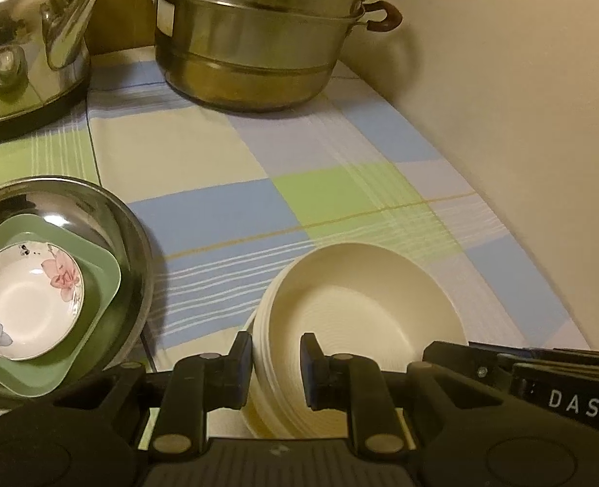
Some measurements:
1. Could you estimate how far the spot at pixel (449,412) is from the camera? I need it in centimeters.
6.8 centimeters
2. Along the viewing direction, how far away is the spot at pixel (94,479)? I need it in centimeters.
4.3 centimeters
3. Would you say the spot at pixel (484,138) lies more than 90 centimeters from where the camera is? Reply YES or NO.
NO
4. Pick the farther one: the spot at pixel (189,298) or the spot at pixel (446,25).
The spot at pixel (446,25)
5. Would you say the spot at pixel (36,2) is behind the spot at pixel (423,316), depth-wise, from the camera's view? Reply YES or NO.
YES
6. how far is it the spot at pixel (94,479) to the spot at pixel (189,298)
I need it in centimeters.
23.8 centimeters
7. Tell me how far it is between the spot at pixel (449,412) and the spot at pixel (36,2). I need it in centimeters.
46.2 centimeters
